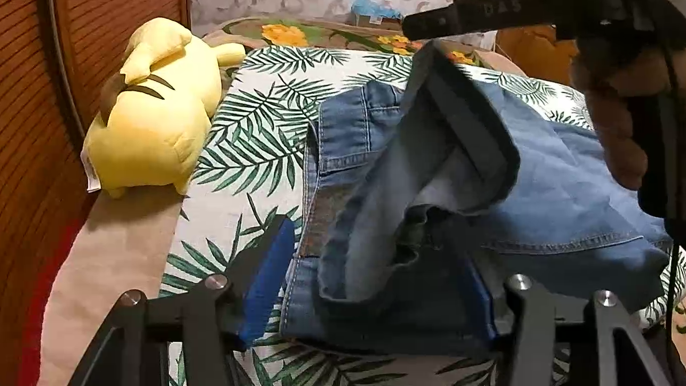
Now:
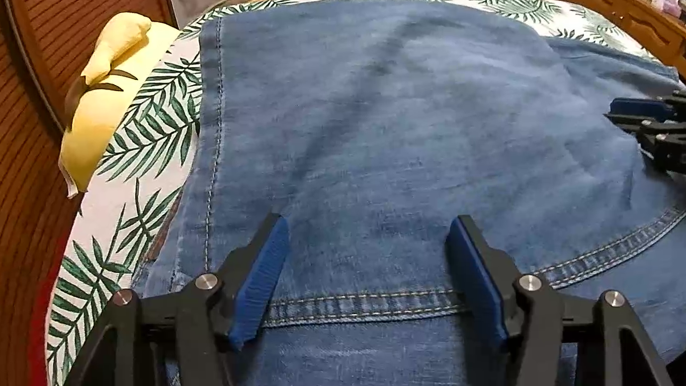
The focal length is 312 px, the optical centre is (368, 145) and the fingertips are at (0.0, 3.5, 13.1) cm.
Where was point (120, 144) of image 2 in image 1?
[217, 160]
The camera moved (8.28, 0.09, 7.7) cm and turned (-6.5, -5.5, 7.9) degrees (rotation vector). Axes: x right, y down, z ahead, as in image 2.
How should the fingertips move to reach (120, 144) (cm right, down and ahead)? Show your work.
Same point in image 1: (217, 160)
Lens distortion: too large to triangulate
Estimated depth ≈ 18.0 cm
Right of the camera ≈ -18.7 cm
Down from the camera ≈ -0.1 cm
From the fingertips = (right, down, depth) − fingertips = (-18.7, -0.1, 18.0) − (0.0, 3.5, 13.1) = (-18.7, -3.6, 4.9) cm
Is that point where the fingertips would close? no
